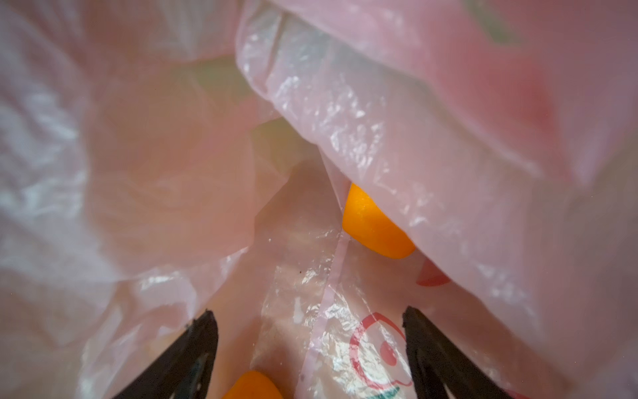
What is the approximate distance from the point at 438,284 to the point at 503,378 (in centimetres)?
5.8

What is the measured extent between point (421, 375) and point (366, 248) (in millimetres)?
109

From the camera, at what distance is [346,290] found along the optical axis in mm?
184

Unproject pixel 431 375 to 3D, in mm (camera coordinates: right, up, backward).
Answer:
(43, -61, -79)

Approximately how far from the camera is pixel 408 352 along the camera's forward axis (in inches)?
3.59

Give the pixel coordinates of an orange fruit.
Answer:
(374, 228)

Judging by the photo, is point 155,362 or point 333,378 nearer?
point 155,362

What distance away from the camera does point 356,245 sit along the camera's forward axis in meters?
0.192

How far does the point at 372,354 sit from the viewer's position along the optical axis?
0.166 m

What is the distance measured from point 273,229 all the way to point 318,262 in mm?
54

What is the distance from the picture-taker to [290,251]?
0.684 ft

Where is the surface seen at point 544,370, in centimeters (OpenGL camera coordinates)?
(14.4, -10.2, -13.8)

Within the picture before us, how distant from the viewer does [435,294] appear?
0.165 m

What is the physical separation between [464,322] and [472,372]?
11.9cm

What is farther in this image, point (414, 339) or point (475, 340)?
point (475, 340)

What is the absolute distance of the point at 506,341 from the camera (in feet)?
0.480

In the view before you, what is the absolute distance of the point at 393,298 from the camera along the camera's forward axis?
0.173 meters

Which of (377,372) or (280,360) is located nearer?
(377,372)
